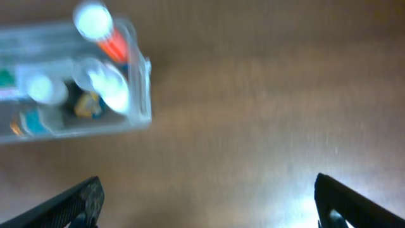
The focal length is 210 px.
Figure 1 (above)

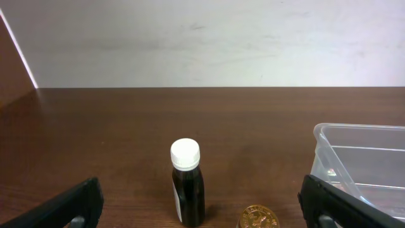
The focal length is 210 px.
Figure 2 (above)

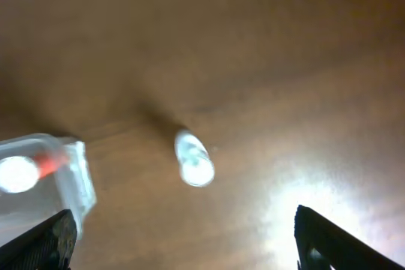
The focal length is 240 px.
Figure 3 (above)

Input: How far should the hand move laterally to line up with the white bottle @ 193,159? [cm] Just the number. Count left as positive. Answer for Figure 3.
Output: -1.7
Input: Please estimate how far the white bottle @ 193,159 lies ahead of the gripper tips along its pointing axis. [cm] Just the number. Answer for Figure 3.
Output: 13.1
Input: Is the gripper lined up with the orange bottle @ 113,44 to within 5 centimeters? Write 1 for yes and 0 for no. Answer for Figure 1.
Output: 0
